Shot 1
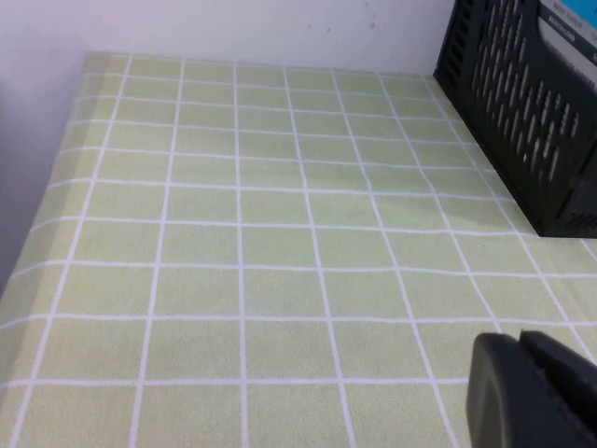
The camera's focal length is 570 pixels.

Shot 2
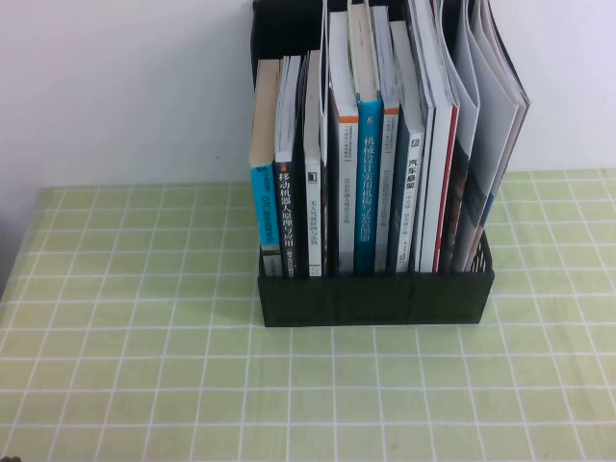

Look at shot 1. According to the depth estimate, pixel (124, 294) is 0.31m from the camera.
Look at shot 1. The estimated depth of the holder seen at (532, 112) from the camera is 0.42m.
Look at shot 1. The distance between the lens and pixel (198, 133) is 0.45m.
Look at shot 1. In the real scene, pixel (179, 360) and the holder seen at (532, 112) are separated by 0.31m, point to point.
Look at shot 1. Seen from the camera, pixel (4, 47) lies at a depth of 0.52m.
